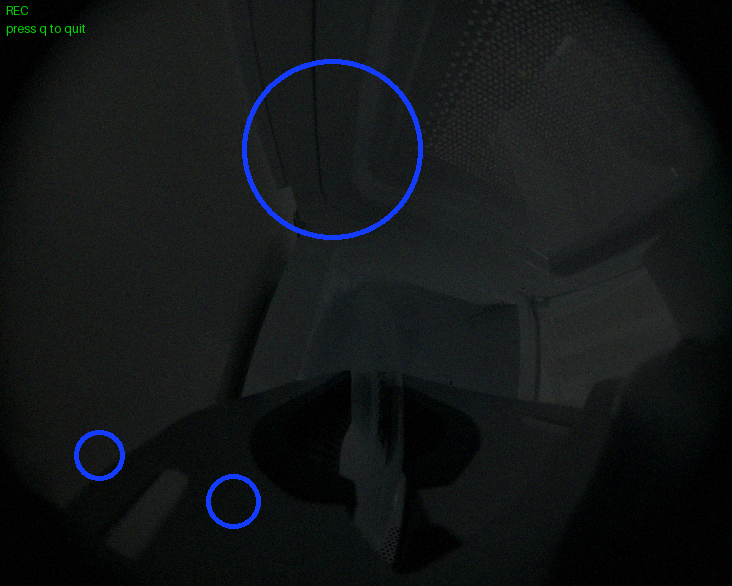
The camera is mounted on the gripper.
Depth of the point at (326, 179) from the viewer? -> roughly 7.4 cm
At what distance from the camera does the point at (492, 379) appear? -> roughly 13.5 cm
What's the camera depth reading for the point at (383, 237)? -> roughly 10.9 cm
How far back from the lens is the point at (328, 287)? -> roughly 12.2 cm
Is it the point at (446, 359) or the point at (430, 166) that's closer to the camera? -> the point at (430, 166)
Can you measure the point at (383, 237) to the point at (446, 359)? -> roughly 21.2 cm
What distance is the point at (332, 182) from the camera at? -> roughly 7.6 cm
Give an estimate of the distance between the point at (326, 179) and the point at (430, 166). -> roughly 4.9 cm
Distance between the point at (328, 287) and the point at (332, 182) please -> roughly 6.9 cm
